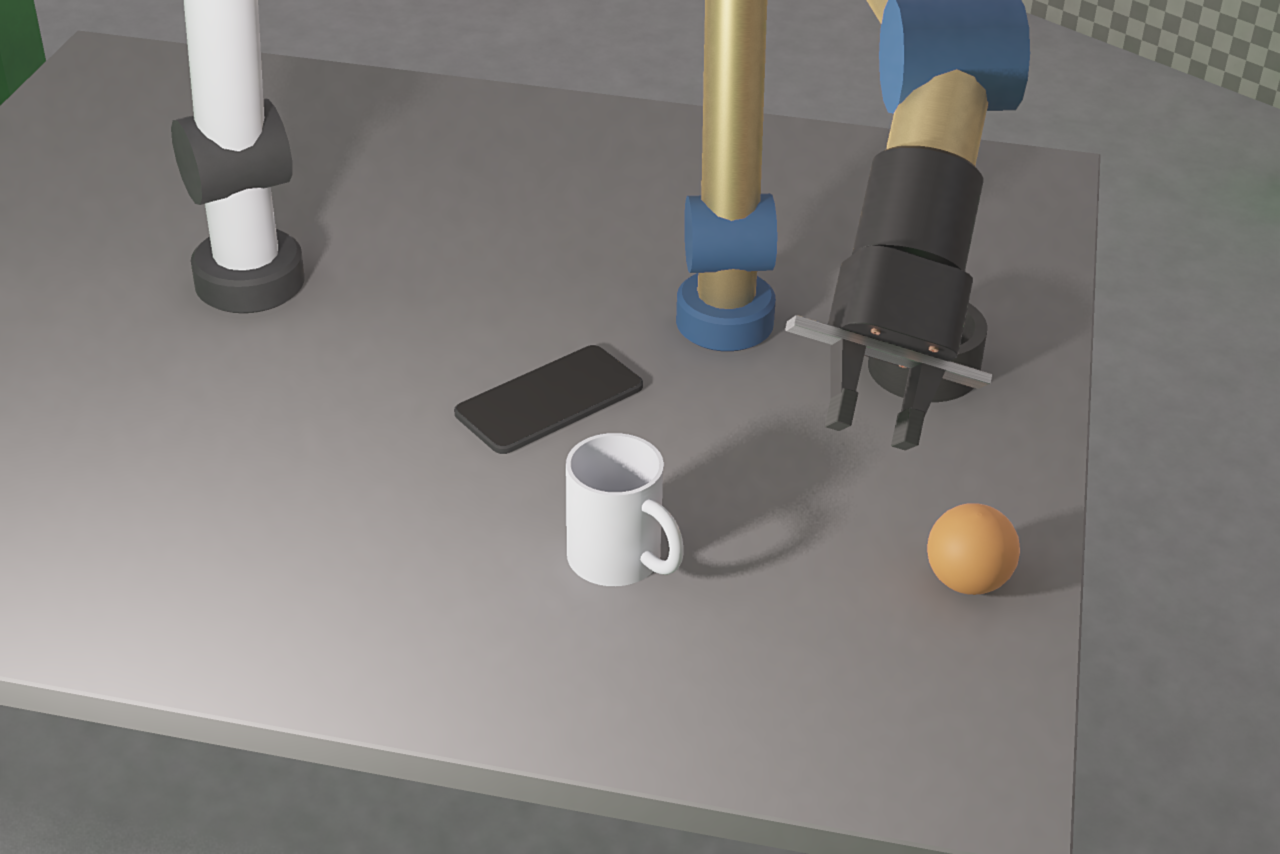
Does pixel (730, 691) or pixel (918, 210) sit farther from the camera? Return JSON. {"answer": "pixel (730, 691)"}
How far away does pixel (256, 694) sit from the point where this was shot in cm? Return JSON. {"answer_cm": 126}
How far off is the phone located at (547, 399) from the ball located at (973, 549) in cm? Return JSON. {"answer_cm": 39}
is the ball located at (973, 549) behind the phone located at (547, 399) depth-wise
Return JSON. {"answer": false}
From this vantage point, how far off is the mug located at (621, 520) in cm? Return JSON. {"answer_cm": 131}
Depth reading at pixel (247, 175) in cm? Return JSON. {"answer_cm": 154}
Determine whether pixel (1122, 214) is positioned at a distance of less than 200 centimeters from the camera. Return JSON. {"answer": false}
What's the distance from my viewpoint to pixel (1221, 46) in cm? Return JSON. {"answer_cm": 390}
